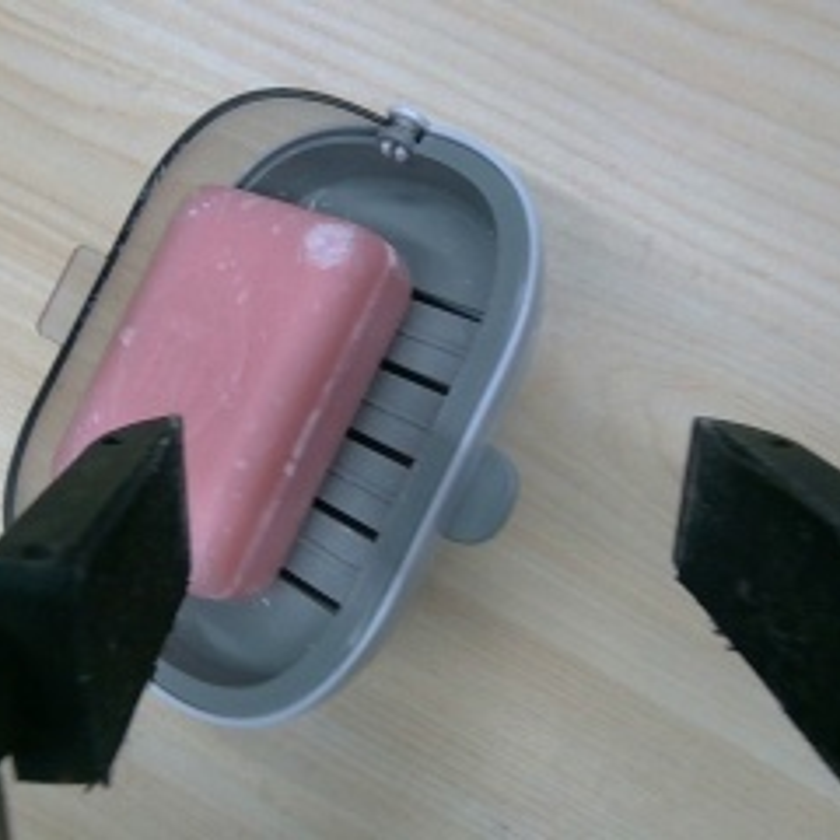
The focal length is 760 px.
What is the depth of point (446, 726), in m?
0.20
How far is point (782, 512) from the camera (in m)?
0.08
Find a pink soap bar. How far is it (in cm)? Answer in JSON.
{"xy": [267, 309], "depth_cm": 14.5}
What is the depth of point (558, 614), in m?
0.20
